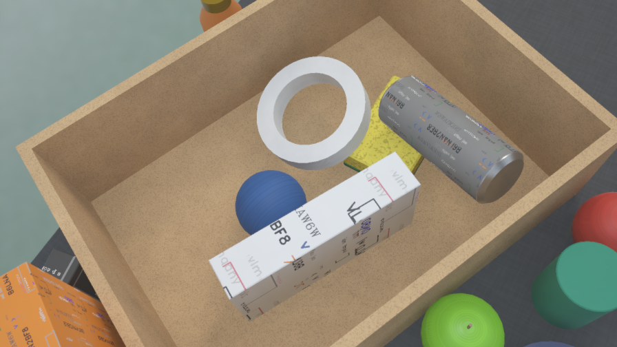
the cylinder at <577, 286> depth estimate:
439 millimeters
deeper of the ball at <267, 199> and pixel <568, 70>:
Pixel <568, 70>
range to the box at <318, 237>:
451 millimeters
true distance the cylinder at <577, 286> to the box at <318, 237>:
203 millimeters
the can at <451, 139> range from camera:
474 millimeters
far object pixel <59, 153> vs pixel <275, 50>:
Pixel <275, 50>
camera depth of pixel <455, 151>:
470 millimeters
